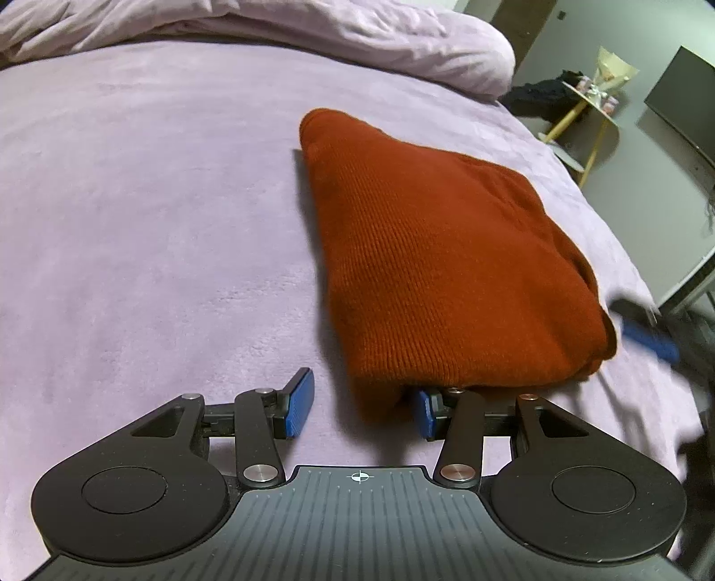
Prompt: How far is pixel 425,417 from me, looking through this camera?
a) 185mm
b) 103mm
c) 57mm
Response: b)

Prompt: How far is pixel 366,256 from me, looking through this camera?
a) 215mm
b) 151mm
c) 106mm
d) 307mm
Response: b)

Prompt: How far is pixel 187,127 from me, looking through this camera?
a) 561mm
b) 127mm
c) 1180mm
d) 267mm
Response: d)

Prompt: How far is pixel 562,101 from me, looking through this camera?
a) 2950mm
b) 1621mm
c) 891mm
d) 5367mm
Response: b)

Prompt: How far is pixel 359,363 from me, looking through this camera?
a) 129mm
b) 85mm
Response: a)

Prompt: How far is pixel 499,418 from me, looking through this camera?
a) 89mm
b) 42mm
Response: a)

